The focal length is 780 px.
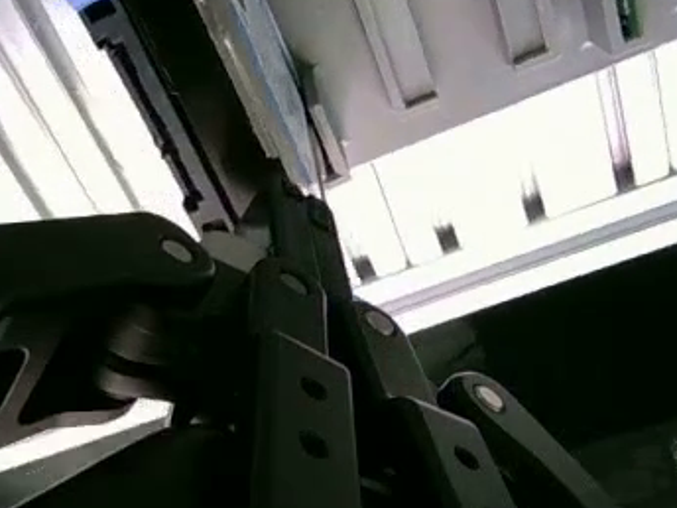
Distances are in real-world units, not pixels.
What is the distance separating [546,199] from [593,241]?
1.45 inches

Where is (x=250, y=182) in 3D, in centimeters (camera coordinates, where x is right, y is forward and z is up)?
(-1.9, 16.7, 1.5)

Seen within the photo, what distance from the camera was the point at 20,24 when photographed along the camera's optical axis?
29.0 cm

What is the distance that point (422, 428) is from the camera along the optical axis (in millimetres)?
98

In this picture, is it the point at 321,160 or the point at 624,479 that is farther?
the point at 624,479

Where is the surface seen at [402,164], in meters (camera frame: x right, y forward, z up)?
(0.026, 0.341, 0.038)

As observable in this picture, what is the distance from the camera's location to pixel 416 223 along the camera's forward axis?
357 mm

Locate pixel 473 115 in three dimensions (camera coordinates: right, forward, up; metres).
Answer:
(0.053, 0.325, 0.056)

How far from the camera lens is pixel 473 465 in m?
0.097

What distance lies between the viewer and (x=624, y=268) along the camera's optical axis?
1311mm

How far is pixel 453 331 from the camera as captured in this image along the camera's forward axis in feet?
4.552

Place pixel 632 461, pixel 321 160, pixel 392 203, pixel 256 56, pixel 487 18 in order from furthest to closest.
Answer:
1. pixel 632 461
2. pixel 392 203
3. pixel 487 18
4. pixel 321 160
5. pixel 256 56

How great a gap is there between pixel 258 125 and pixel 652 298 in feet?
3.847

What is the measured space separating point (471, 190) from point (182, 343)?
25.9cm

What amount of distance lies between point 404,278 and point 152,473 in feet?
0.975

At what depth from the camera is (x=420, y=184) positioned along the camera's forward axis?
34.7 centimetres

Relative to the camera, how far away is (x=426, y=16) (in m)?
0.300

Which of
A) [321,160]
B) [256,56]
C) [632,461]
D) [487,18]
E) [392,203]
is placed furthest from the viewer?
[632,461]

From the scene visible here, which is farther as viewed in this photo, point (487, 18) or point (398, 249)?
point (398, 249)

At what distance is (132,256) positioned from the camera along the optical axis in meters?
0.104

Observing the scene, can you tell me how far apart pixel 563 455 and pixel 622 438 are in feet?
3.235

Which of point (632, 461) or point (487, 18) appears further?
point (632, 461)
